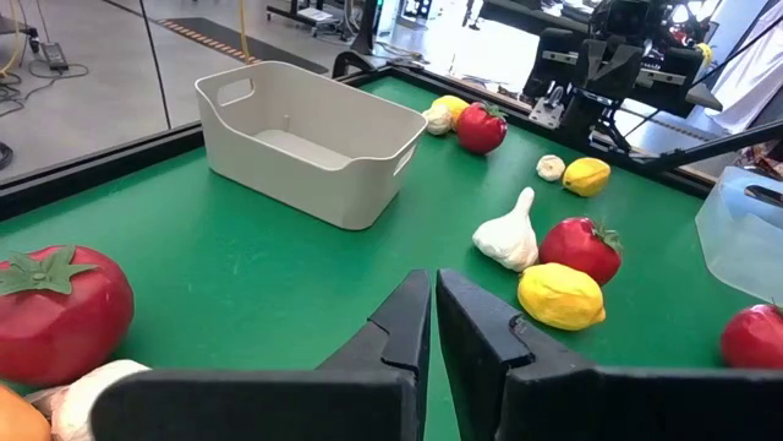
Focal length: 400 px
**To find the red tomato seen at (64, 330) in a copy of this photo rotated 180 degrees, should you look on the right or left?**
right

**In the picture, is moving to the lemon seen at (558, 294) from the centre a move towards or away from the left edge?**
away from

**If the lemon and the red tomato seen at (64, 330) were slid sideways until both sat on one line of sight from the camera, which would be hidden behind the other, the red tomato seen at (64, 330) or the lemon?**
the lemon

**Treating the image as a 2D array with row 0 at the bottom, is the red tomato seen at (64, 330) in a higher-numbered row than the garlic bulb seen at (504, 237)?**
no

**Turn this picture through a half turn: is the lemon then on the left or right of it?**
left

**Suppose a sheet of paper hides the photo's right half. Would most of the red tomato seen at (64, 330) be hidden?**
no

